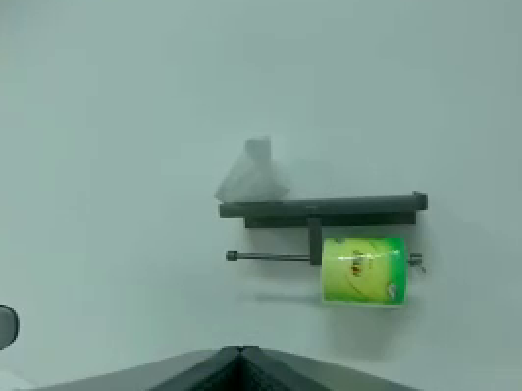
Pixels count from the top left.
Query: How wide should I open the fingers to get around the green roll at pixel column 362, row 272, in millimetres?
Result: 108 mm
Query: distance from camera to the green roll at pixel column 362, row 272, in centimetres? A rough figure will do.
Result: 35 cm
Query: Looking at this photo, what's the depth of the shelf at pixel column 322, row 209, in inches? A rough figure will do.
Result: 15 in
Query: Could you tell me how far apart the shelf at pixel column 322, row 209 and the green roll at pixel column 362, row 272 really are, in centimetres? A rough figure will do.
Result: 9 cm
